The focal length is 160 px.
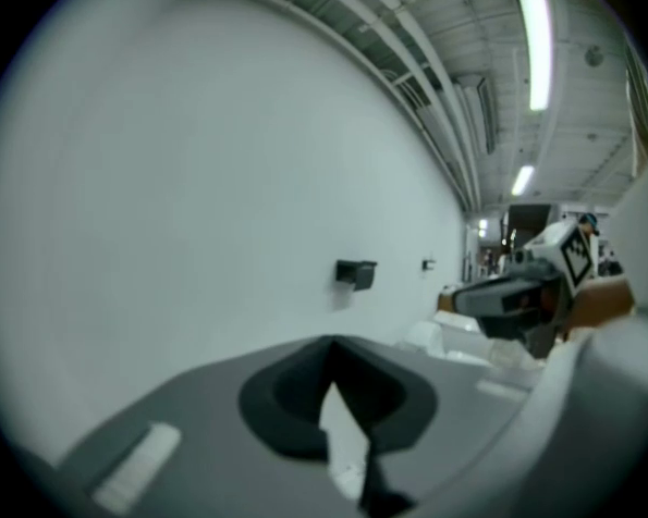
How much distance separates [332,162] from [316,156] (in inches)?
3.44

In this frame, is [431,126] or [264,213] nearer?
[264,213]

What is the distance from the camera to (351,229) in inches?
29.51

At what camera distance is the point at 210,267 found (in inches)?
16.35

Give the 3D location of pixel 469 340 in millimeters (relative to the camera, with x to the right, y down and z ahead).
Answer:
(1280, 733, 1066)

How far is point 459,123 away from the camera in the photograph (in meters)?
1.054

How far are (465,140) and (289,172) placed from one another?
2.137 m

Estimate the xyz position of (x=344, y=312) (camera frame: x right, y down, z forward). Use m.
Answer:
(0.097, 0.258, 0.758)

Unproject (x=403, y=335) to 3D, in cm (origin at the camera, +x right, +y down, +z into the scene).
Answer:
(66.2, 65.2, 122.3)

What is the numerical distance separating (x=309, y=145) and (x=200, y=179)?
0.427 meters

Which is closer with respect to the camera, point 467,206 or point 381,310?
point 381,310

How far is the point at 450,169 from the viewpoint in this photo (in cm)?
195.0

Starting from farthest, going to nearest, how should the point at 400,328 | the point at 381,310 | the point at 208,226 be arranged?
the point at 400,328
the point at 381,310
the point at 208,226

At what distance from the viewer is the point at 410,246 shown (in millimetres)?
1171

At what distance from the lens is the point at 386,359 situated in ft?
0.230

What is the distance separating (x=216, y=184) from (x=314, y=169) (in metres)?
0.368

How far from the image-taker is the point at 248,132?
0.432m

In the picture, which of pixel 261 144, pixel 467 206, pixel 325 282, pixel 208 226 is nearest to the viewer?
pixel 208 226

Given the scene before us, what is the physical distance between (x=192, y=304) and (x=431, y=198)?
6.817ft

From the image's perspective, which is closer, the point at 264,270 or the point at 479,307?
the point at 479,307

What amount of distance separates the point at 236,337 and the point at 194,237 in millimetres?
330

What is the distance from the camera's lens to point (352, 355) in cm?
8.6

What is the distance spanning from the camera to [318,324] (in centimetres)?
66.6
